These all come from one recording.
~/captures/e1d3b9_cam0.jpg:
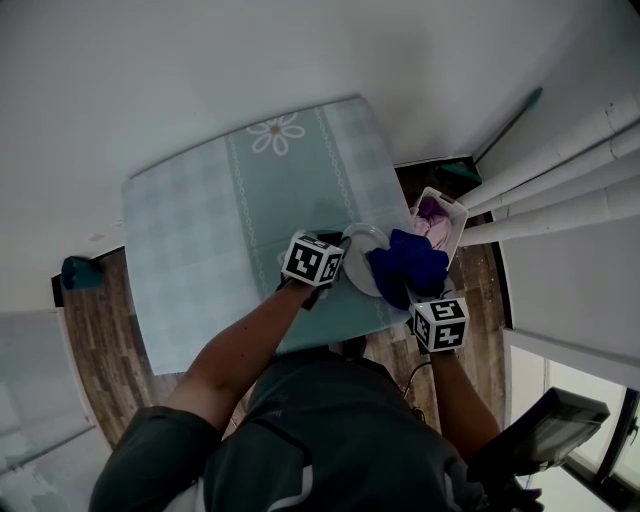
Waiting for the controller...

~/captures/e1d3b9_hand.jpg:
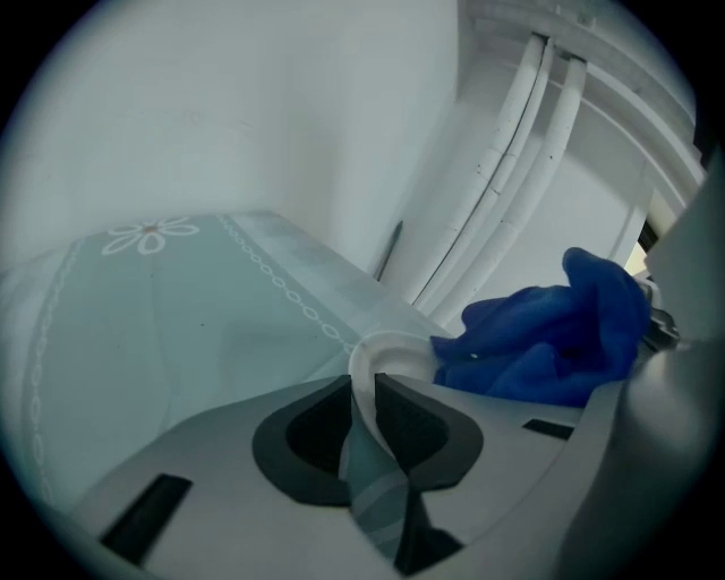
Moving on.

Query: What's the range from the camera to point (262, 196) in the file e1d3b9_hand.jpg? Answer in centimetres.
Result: 32.2
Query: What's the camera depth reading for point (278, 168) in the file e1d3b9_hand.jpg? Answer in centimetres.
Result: 30.5
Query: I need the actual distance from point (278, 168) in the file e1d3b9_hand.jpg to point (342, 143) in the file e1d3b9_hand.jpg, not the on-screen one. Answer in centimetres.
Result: 19.4
